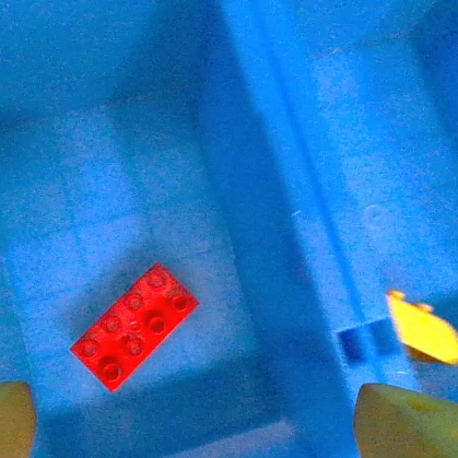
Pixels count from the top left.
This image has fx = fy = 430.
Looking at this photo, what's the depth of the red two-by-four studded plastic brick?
Somewhere near 21.8 centimeters.
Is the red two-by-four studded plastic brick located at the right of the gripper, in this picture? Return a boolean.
False
